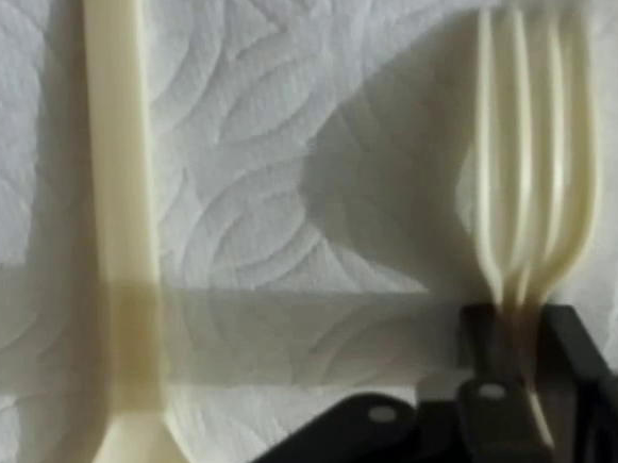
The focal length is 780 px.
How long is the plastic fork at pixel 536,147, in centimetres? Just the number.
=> 7.7
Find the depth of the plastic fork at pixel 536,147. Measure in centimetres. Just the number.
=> 15.4
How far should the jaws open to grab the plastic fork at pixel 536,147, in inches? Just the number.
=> 1.0
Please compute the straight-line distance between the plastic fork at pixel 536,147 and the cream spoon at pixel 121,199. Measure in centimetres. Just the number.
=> 8.2
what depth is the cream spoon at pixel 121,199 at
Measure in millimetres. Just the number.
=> 152
